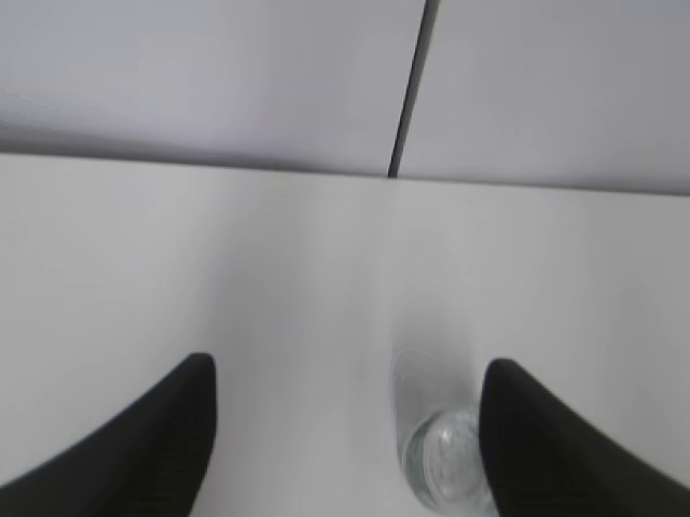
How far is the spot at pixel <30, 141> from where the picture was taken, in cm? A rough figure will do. About 46 cm.
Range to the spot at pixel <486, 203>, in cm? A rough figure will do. Looks like 46 cm.
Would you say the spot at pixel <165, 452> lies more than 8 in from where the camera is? no
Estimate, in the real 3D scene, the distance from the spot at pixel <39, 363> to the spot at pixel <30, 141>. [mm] 194 mm or so.
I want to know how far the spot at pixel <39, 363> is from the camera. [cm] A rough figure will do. It's about 39 cm away.
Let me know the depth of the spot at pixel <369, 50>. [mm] The spot at pixel <369, 50> sits about 341 mm away.
